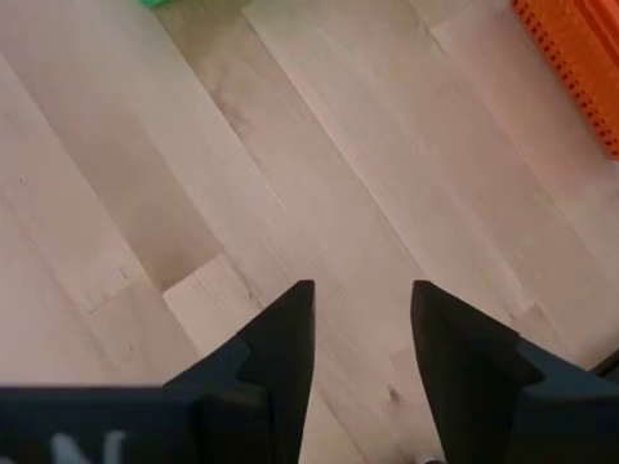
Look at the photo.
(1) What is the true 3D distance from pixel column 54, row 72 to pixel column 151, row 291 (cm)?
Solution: About 14.8 centimeters apart.
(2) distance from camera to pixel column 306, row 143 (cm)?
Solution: It's about 25.9 centimeters away.
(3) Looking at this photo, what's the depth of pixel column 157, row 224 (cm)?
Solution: Pixel column 157, row 224 sits about 25.7 centimeters away.
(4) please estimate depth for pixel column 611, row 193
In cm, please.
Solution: Pixel column 611, row 193 sits about 25.8 centimeters away.
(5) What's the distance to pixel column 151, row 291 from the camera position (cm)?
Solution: Approximately 25.5 centimeters.
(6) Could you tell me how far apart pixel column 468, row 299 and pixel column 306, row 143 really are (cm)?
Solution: Estimated: 14.0 centimeters.
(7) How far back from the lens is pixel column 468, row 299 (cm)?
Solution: Pixel column 468, row 299 sits about 25.4 centimeters away.
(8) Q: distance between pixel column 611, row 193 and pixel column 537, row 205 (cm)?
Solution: Roughly 5.1 centimeters.
